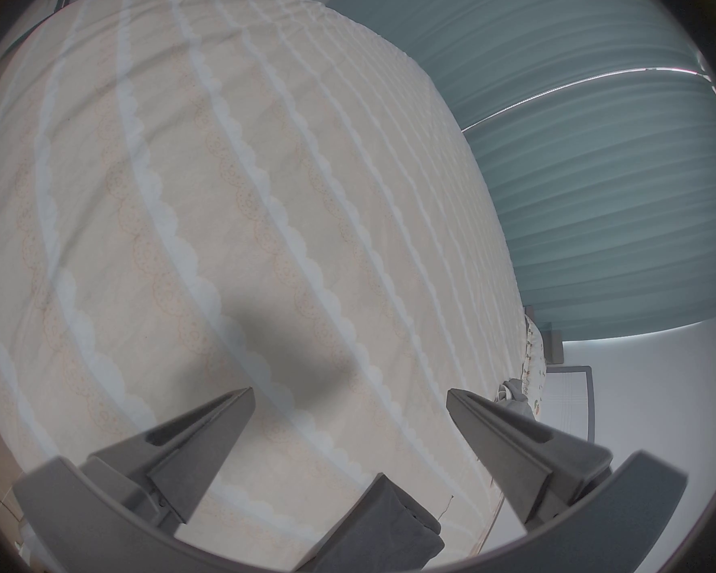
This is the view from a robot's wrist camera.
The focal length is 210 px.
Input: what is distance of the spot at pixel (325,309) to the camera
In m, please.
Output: 0.170 meters.
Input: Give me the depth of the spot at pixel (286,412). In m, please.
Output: 0.133 meters.
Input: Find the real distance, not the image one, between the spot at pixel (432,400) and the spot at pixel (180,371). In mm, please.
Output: 289 millimeters.
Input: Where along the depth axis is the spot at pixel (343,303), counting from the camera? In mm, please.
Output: 183 millimeters.
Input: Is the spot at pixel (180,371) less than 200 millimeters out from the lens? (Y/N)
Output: Y.
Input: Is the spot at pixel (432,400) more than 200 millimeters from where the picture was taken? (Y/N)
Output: Y.
